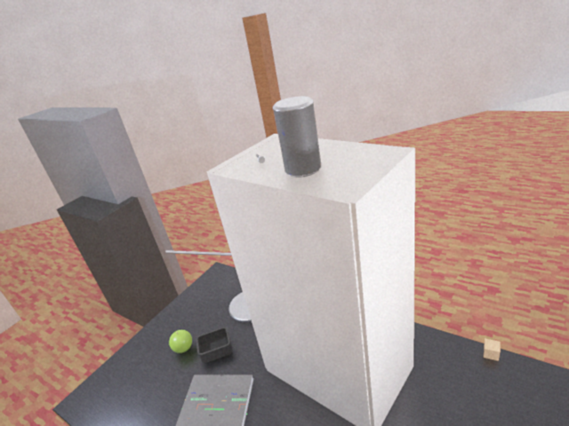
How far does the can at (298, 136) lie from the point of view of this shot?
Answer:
About 0.601 m.
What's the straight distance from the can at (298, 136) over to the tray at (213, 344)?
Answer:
Roughly 0.785 m.
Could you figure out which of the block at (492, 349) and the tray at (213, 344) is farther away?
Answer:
The tray is farther.
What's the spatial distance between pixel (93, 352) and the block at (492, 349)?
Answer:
roughly 2.176 m
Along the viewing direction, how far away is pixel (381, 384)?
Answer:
Looks like 0.797 m.
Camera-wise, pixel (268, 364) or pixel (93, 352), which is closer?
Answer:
Pixel (268, 364) sits closer.
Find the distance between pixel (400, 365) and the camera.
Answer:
I'd say 0.874 m.
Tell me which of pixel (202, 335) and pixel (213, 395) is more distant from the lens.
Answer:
Probably pixel (202, 335).
